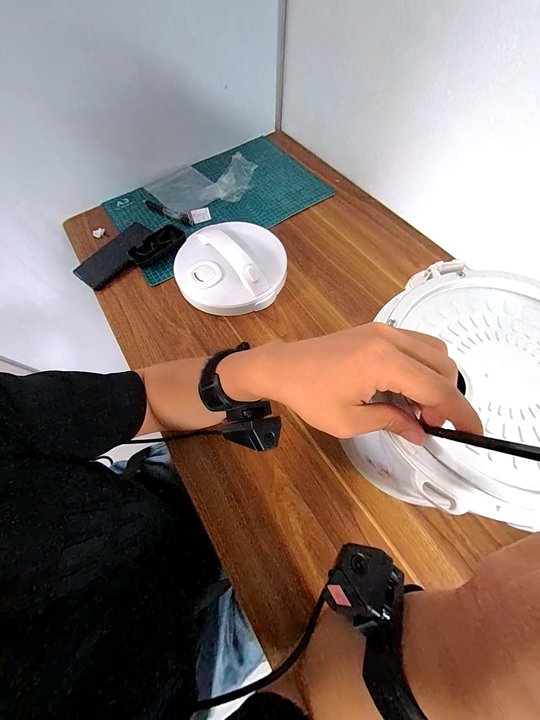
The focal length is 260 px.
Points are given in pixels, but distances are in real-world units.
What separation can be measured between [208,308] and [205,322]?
0.084 ft

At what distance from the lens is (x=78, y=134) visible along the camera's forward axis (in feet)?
2.173

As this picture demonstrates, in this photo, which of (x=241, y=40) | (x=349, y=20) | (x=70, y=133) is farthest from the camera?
(x=70, y=133)

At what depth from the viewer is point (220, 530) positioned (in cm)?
32.2

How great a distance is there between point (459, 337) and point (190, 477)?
340 mm

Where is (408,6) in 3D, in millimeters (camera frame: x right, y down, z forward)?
(313, -799, 588)

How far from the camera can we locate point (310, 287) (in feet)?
1.551

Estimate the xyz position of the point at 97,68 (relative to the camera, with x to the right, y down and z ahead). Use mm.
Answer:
(-282, -475, 423)

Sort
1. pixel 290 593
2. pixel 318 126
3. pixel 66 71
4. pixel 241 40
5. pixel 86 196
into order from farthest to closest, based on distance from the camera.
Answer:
pixel 86 196 > pixel 318 126 > pixel 66 71 > pixel 241 40 > pixel 290 593

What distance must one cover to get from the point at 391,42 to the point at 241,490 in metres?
1.034

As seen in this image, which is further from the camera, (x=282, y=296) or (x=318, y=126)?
(x=318, y=126)

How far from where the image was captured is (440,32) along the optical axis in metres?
0.631

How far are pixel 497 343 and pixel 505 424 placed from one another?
67mm

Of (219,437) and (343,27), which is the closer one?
(219,437)

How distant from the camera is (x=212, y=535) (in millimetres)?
321

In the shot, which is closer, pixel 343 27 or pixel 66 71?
pixel 66 71

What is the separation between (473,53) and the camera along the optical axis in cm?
66.0

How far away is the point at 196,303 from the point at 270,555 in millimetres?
371

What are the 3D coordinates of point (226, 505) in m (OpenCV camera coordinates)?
(-0.055, 0.185, 0.330)

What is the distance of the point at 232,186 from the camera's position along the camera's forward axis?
1.843 ft

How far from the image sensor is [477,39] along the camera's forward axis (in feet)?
2.100

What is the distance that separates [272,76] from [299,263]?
41.8 cm

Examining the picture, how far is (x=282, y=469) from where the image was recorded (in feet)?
1.136
